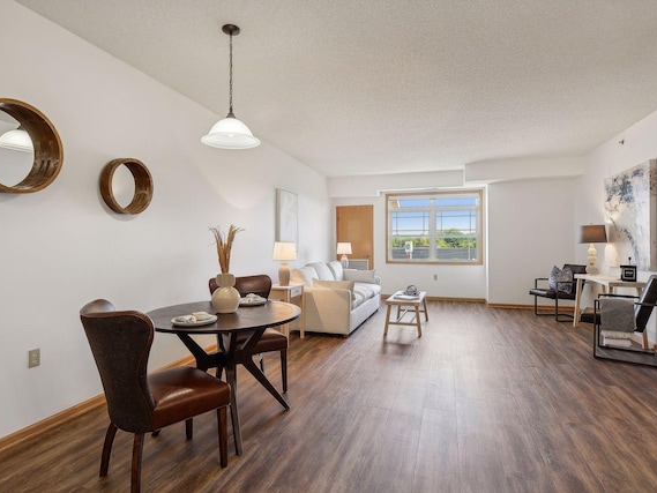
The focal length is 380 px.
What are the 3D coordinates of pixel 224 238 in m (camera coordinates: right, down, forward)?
(-1.18, -0.09, 4.34)

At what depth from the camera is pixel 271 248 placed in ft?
18.1

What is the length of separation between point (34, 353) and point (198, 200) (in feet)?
6.48

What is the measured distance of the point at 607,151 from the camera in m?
5.46

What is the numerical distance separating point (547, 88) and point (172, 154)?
351 cm

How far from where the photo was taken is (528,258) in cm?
697

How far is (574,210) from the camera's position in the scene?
22.1 feet

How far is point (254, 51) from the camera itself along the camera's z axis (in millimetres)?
2836

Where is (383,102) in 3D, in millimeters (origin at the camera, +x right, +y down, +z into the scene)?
(553, -1449, 3879)

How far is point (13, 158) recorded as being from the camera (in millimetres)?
2250

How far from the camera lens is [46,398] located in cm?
244

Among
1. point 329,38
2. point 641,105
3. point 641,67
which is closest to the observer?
point 329,38

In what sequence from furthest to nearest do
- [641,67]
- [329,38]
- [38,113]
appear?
[641,67] → [329,38] → [38,113]

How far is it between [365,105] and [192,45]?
182 centimetres

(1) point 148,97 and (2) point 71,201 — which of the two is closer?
(2) point 71,201

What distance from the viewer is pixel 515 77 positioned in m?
3.35

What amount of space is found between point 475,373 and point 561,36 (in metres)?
2.77

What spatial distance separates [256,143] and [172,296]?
5.60ft

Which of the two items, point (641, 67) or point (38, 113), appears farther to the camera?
point (641, 67)

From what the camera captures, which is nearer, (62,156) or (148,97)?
(62,156)

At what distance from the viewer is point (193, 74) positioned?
3.24 m

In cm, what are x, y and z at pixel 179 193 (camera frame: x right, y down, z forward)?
(-142, -51, 363)

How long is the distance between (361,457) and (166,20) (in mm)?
2913
